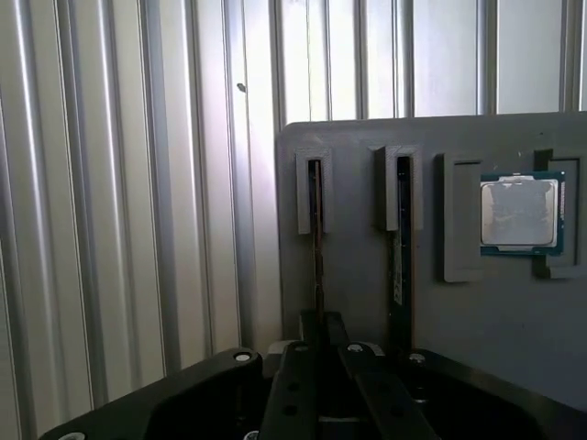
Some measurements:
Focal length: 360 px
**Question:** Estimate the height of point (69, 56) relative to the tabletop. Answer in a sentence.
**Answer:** Its height is 0.0 cm.

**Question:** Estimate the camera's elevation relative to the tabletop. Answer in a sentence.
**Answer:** It's 17.6 cm up.

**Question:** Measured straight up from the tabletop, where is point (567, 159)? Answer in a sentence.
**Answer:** Its height is 1.6 cm.

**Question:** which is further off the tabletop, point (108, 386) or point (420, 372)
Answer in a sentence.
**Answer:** Point (420, 372) is higher.

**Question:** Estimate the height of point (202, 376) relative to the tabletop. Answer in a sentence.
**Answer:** Its height is 8.2 cm.

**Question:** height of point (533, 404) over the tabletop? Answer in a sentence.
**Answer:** Its height is 9.4 cm.

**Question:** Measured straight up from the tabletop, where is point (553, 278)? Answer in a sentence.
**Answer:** Its height is 1.5 cm.

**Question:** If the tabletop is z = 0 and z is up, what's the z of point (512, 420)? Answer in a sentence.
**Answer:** It's 9.4 cm up.

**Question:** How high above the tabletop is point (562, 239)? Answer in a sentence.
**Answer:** Its height is 1.7 cm.

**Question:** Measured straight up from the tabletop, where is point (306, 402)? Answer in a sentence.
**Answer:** It's 9.3 cm up.

